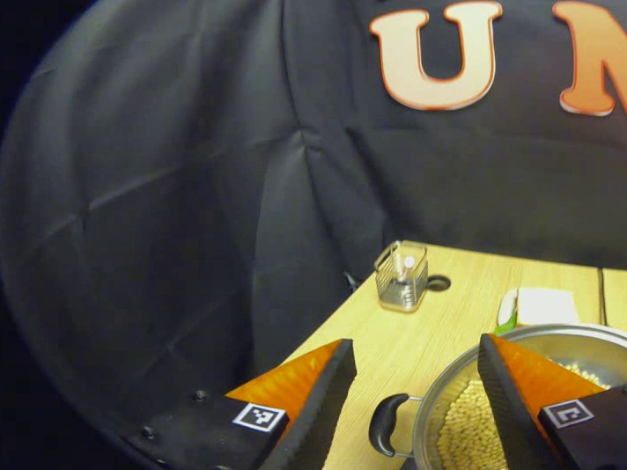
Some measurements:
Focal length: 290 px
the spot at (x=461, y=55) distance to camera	0.386 m
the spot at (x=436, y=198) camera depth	0.650 m
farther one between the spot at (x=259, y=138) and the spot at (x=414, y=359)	the spot at (x=259, y=138)
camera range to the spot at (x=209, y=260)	0.708 m
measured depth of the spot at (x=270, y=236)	0.830 m
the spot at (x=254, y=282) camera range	0.804 m
